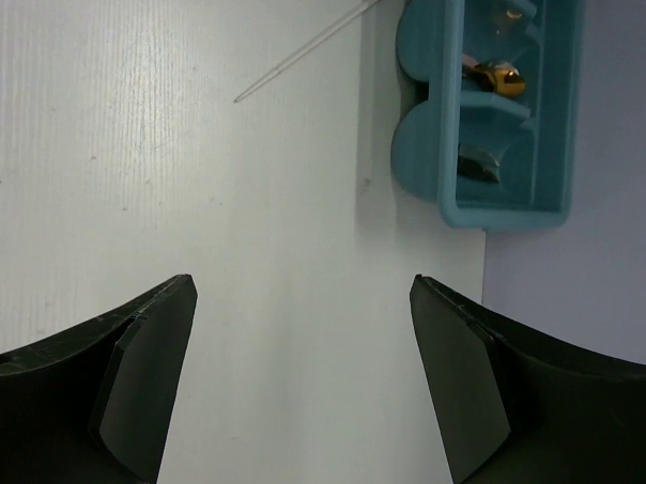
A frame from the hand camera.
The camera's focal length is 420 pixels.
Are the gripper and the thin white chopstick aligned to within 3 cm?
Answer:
no
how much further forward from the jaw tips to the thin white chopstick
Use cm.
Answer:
35.7
